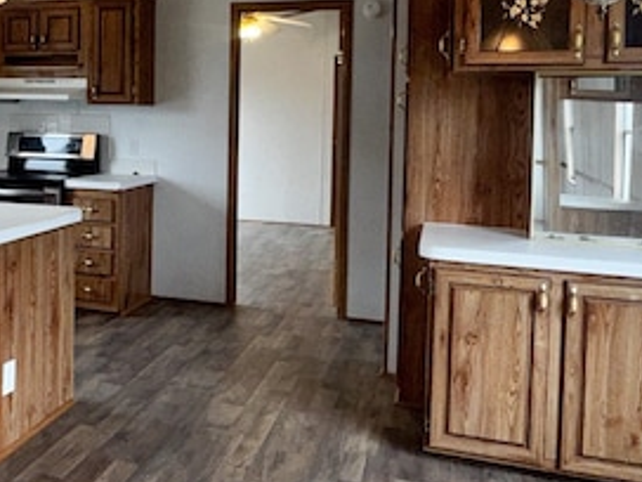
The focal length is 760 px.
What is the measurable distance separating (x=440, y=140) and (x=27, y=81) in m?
2.99

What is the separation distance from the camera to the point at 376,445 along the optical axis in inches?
135

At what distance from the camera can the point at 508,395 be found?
3.25 metres

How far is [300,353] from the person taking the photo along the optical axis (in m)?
4.55

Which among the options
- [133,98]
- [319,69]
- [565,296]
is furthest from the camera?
[319,69]

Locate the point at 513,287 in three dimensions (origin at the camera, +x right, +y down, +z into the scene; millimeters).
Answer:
(692, 154, 3174)

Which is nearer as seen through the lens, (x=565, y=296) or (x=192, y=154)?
(x=565, y=296)

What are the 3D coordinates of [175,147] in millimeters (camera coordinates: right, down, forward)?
(-1042, -663, 5312)

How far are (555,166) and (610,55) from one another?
0.53m

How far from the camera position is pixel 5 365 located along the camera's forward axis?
9.45 feet

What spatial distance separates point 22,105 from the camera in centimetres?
539

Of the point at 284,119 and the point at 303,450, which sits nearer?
the point at 303,450

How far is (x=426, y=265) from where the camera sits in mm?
3562

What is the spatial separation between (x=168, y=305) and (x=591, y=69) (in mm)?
3225

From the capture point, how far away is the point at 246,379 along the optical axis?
403cm

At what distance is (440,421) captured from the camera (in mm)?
3326

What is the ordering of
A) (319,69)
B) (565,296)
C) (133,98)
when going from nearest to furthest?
(565,296), (133,98), (319,69)

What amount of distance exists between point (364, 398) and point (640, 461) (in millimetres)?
1192

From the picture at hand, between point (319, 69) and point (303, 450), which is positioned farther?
point (319, 69)

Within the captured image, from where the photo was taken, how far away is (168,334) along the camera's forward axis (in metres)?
4.67

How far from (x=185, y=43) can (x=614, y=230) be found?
3.03 metres

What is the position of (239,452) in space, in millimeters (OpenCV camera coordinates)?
(-355, 845, 3218)

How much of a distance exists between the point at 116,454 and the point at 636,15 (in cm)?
259
